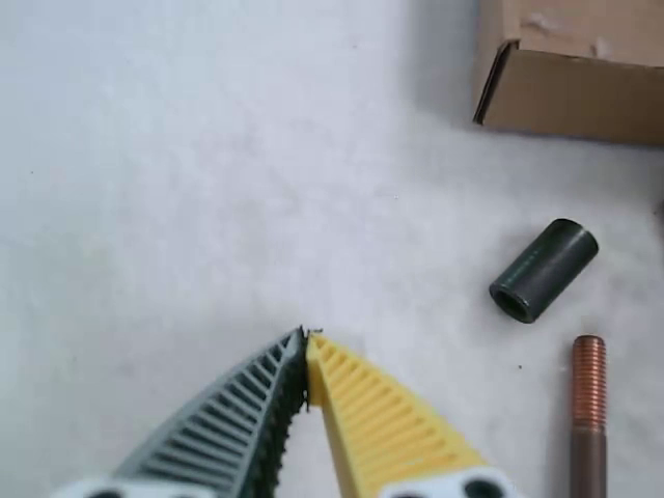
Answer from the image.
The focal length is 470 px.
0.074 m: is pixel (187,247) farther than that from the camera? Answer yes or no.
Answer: yes
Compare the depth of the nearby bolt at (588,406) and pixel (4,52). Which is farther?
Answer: It would be pixel (4,52).
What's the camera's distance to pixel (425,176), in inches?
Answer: The camera is 7.1 in from pixel (425,176).
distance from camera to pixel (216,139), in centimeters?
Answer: 19.5 cm or so.
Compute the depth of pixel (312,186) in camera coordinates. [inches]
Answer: Depth: 7.2 in.
